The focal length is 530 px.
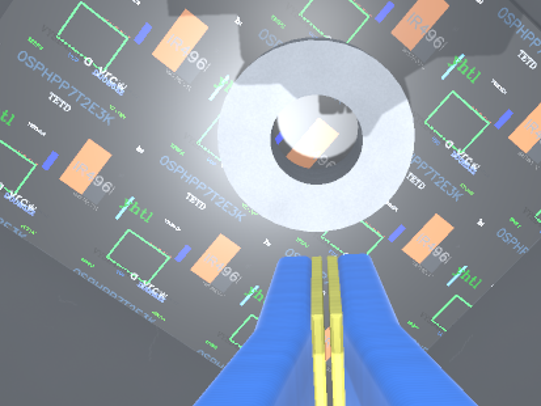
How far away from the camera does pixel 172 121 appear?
20.0 centimetres

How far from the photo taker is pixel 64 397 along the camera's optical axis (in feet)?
0.90

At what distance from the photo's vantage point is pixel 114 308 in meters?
0.26

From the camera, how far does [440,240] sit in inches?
8.27

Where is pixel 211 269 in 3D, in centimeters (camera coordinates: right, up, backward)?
(-2.4, -2.7, -22.1)

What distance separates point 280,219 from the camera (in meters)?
0.19

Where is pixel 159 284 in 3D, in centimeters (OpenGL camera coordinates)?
(-4.5, -3.3, -22.6)

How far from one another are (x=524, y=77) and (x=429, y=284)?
0.301 feet

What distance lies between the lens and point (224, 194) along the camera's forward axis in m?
0.21

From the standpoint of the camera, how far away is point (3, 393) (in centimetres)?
27.5

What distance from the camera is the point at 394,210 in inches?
8.15
